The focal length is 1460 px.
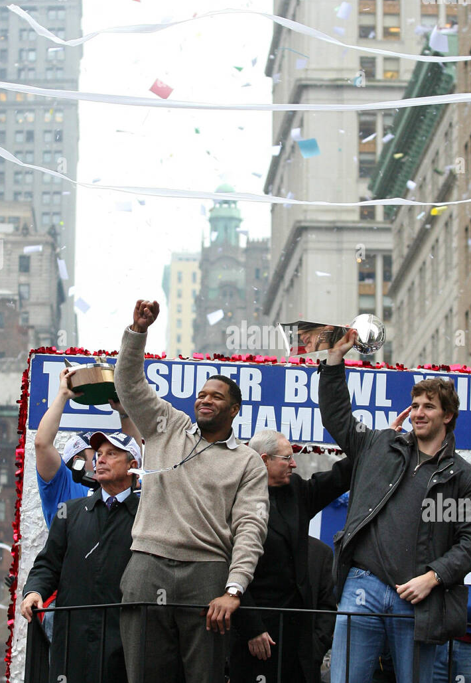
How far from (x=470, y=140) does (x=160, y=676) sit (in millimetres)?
52446

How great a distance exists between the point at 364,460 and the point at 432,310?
61.5 meters

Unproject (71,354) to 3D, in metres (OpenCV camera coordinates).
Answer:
(-0.88, 0.07, 7.86)

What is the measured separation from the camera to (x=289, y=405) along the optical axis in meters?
7.94

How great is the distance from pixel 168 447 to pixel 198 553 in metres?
0.44

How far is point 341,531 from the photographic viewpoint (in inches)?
228

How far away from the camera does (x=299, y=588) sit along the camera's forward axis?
6.10 metres

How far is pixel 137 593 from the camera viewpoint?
17.4 feet

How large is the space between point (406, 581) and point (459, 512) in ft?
1.08

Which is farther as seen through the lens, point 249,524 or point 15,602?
point 15,602

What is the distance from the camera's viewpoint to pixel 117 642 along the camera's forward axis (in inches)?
210

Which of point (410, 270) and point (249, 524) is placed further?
point (410, 270)

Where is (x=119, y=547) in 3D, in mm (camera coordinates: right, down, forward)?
(-465, 821, 5819)

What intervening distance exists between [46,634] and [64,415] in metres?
2.23

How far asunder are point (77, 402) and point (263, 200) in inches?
52.4

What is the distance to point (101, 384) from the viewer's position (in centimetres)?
665

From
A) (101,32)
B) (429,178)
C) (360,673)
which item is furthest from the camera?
(429,178)

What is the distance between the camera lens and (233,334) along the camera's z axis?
32.7 feet

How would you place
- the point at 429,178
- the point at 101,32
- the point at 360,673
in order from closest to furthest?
the point at 360,673 → the point at 101,32 → the point at 429,178

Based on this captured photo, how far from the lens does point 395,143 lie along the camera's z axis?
69.1 m

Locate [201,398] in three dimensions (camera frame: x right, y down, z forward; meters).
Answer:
(-0.13, 0.22, 5.64)

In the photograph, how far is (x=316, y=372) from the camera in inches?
314

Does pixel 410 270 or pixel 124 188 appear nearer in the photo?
pixel 124 188
